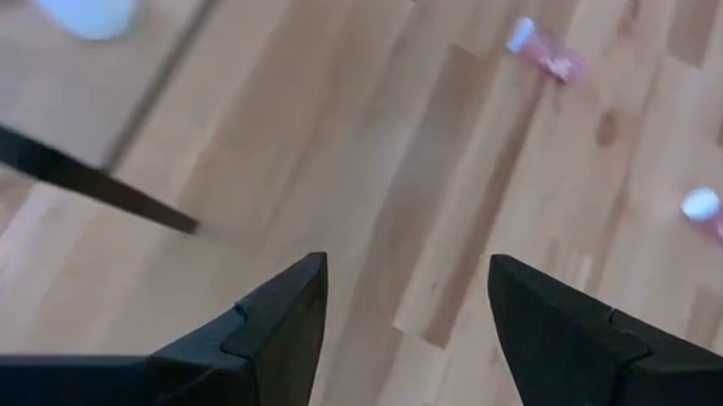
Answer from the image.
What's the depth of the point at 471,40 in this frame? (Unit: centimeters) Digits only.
35.6
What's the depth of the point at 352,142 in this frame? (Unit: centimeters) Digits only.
33.1
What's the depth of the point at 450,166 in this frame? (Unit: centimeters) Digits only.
33.7
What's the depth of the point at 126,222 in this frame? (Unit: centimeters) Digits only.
30.4
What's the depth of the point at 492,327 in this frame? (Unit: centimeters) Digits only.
32.2
